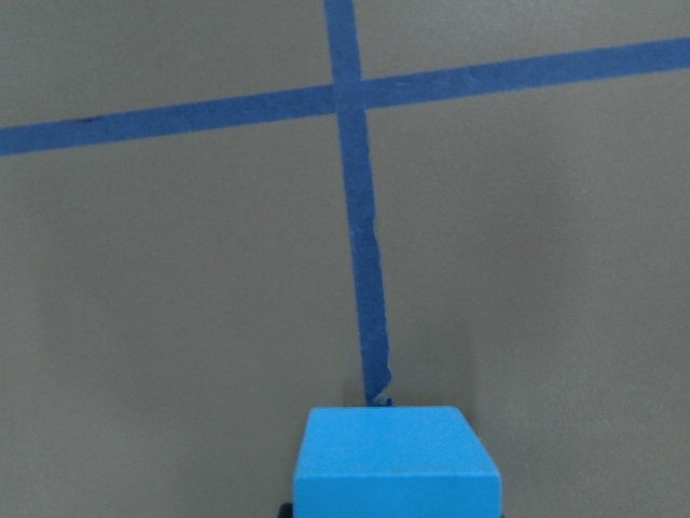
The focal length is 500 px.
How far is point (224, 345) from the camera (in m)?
0.179
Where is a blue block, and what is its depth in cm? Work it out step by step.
Position in the image: (391, 461)
Endpoints: (298, 462), (493, 462)
Size in pixels = 493 - 298 = 195 px
Real size ~ 4.6 cm
Distance from the camera = focal length * real size / size in pixels = 500 * 4.6 / 195 = 11.8 cm
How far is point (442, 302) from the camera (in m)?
0.172
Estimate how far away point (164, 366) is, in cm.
18.1
